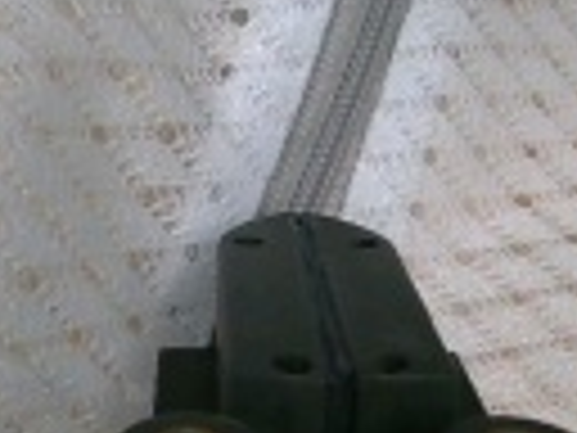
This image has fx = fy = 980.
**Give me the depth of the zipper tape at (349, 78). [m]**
0.115

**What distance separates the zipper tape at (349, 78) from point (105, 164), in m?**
0.030

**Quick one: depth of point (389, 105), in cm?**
11.7

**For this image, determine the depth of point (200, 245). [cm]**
10.6

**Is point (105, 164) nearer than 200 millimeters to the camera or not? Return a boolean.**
True

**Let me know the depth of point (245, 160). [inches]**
4.3

